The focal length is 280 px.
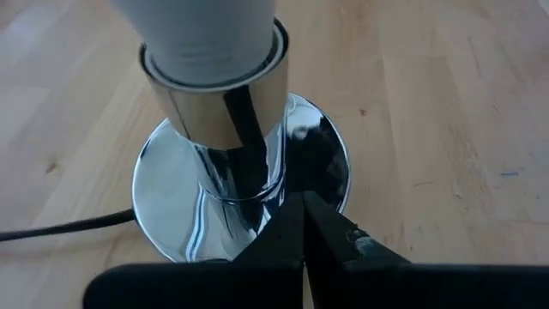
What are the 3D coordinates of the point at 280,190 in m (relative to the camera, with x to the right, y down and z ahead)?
(0.001, 0.015, 0.122)

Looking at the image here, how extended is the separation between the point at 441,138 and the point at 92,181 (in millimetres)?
187

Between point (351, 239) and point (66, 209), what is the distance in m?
0.14

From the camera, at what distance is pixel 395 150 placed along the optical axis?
0.15m

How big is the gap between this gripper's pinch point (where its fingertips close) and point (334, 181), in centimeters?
2.5

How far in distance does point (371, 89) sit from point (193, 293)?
0.537ft

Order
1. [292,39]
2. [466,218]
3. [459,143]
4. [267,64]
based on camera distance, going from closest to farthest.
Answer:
[267,64] → [466,218] → [459,143] → [292,39]

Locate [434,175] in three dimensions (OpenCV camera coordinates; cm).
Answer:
(7.9, 0.9, 13.9)

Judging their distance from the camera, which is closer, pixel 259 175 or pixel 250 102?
pixel 250 102

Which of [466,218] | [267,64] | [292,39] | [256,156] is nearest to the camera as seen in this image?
[267,64]

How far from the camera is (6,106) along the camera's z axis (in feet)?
0.56

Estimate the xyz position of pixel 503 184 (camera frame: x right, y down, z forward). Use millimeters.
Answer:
(112, 13, 135)

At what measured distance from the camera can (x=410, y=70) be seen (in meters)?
0.18

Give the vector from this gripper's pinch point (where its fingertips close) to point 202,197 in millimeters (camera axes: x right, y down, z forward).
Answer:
(-43, -1, 15)

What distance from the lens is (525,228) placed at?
0.12 metres

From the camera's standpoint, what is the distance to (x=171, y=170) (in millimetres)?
135

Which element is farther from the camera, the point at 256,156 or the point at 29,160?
the point at 29,160

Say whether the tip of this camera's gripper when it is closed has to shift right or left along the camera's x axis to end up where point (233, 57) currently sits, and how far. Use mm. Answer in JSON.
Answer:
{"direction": "left", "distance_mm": 21}

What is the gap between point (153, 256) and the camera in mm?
120

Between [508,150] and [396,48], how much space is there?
0.309 ft

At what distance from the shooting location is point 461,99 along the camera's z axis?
0.543 ft

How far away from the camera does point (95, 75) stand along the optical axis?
18.6 centimetres

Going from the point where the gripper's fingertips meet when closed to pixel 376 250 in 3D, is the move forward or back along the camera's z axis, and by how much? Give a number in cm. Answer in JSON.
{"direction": "back", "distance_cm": 4.6}

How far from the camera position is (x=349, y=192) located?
135mm

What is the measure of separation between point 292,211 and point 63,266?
0.11 meters

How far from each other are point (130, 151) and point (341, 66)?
0.14 meters
